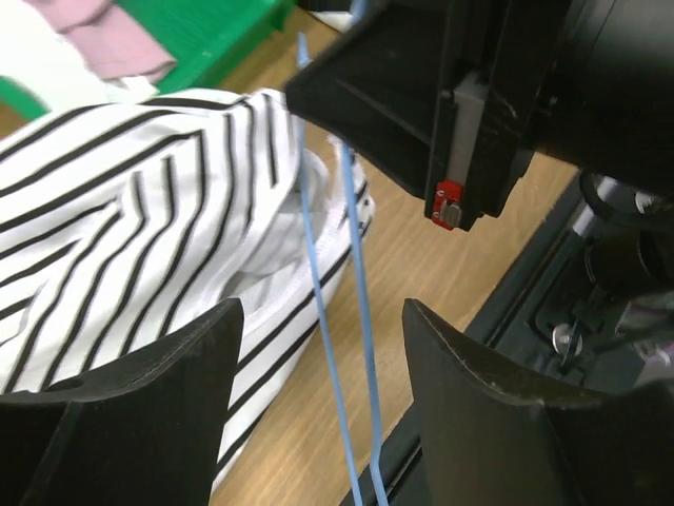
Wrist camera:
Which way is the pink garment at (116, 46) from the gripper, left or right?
I'd say left.
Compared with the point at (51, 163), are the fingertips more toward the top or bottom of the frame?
The fingertips are nearer the bottom of the frame than the point at (51, 163).
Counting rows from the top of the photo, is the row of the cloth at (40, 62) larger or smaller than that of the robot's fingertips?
The row number is smaller for the cloth at (40, 62).
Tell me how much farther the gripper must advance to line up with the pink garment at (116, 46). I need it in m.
0.242 m.
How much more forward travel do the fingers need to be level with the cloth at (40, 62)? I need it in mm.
About 178 mm, forward only.
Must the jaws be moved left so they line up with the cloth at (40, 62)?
yes
